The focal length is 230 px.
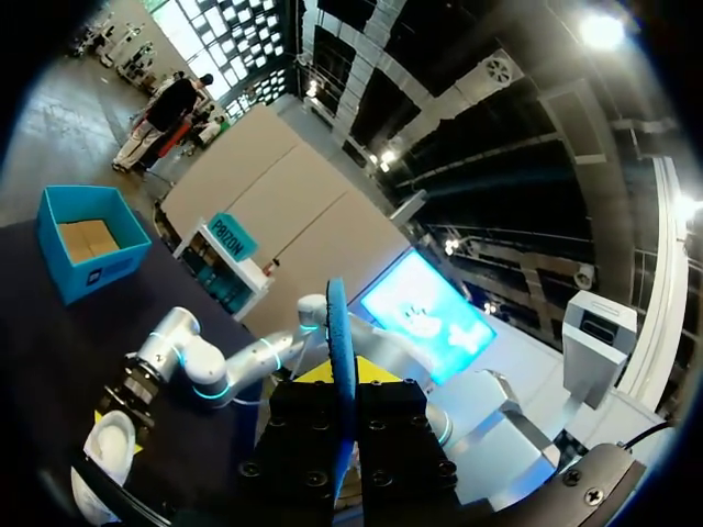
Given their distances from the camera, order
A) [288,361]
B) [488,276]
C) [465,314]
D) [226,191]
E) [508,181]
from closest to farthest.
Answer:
[288,361] < [465,314] < [226,191] < [508,181] < [488,276]

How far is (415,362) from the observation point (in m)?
0.34

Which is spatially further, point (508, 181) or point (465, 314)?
point (508, 181)

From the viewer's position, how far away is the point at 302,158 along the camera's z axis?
7.013 ft

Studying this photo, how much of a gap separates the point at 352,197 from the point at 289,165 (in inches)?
28.64

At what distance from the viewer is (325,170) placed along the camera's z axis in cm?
215.2

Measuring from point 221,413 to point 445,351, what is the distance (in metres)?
1.65

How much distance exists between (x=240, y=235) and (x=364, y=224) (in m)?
1.13

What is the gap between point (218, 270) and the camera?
1.65 metres

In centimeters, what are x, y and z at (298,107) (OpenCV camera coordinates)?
(-175.4, -551.8, 637.6)

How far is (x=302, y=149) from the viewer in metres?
2.13

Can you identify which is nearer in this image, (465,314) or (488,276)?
(465,314)

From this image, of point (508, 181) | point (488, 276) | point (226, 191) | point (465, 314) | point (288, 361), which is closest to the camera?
point (288, 361)

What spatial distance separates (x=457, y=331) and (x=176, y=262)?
1.92 metres

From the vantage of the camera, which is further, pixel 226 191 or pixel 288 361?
pixel 226 191

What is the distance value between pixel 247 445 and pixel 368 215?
2027 mm

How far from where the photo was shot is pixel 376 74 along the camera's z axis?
12.316ft

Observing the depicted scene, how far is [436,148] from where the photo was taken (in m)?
4.69

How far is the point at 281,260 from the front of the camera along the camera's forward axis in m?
2.15

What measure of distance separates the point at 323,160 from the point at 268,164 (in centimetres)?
57.2

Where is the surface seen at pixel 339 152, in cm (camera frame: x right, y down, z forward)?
(-31.8, -380.3, 688.1)

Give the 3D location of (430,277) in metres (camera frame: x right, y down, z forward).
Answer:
(0.666, 0.068, 1.852)

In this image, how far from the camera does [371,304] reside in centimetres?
196.1
